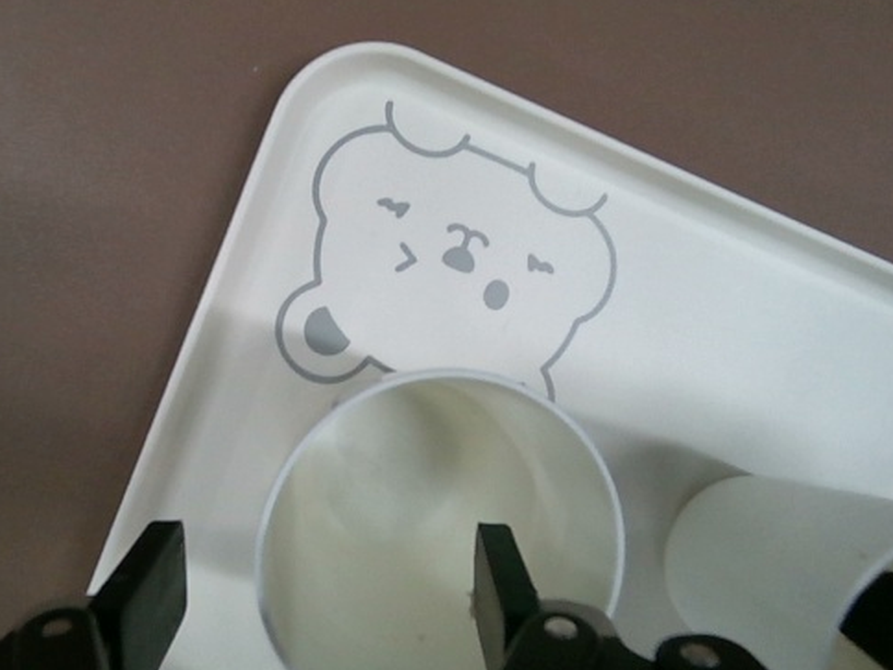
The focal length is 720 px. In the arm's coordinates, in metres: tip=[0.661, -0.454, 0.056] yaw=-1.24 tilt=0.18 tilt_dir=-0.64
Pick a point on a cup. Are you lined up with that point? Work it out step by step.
Cup: at (381, 499)
Going straight down, the gripper lands at: (315, 525)
Gap right in the picture ≈ 0.021 m
Gap up in the picture ≈ 0.003 m
Picture right, in the arm's axes = (cos(yaw), sin(yaw)) = (cos(-1.24), sin(-1.24)) = (0.325, -0.946)
Picture up, in the arm's axes = (-sin(yaw), cos(yaw)) = (0.946, 0.325)
Move = gap right × picture right + gap up × picture up = 0.021 × (0.325, -0.946) + 0.003 × (0.946, 0.325) = (0.010, -0.019) m
Target = tip + move = (0.661, -0.454) + (0.010, -0.019) = (0.671, -0.473) m
Distance to move = √(0.010² + (-0.019)²) = 0.021 m
Lined up (within 0.02 m)? 0.021 ≥ 0.02, so no
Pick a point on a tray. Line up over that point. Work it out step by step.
Tray: at (430, 222)
Going straight down, the gripper lands at: (315, 525)
Gap right in the picture ≈ 0.039 m
Gap up in the picture ≈ 0.089 m
Picture right, in the arm's axes = (cos(yaw), sin(yaw)) = (cos(-1.24), sin(-1.24)) = (0.325, -0.946)
Picture up, in the arm's axes = (-sin(yaw), cos(yaw)) = (0.946, 0.325)
Move = gap right × picture right + gap up × picture up = 0.039 × (0.325, -0.946) + 0.089 × (0.946, 0.325) = (0.097, -0.008) m
Target = tip + move = (0.661, -0.454) + (0.097, -0.008) = (0.758, -0.462) m
Distance to move = √(0.097² + (-0.008)²) = 0.097 m
Lined up before the move (within 0.02 m)? 0.097 ≥ 0.02, so no
